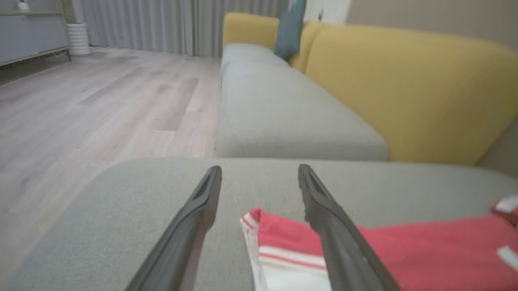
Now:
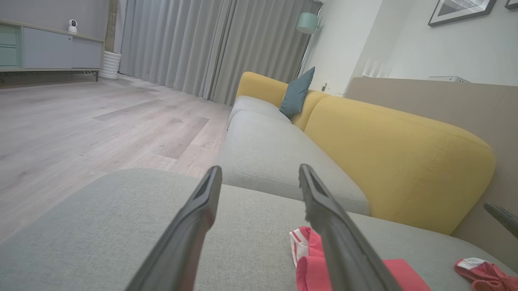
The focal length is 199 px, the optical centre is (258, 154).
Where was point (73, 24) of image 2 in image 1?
[21, 1]
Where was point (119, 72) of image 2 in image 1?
[90, 44]
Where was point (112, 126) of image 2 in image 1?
[100, 108]
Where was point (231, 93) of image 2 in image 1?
[217, 43]
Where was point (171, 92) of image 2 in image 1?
[152, 55]
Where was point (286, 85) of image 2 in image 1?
[277, 21]
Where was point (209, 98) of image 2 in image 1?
[194, 54]
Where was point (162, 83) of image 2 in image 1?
[139, 46]
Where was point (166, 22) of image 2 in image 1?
out of view
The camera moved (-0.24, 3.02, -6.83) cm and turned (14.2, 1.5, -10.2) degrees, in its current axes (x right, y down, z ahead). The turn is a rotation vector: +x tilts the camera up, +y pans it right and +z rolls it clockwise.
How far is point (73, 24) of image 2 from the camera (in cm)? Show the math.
Match in image 1: (21, 1)
Lens distortion: too large to triangulate
Depth by eye ≈ 210.8 cm
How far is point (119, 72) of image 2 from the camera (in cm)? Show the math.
Match in image 1: (90, 44)
Lens distortion: too large to triangulate
Depth by eye ≈ 336.0 cm
